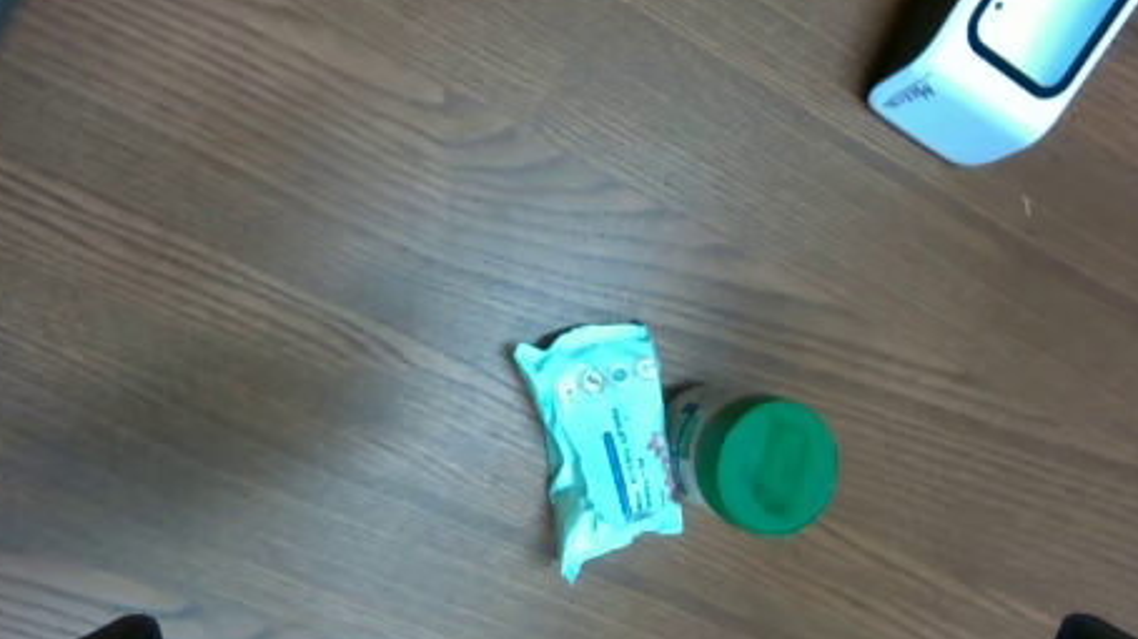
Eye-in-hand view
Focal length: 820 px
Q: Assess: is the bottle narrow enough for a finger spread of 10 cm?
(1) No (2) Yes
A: (2) Yes
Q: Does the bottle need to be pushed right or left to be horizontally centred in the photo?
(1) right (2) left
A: (2) left
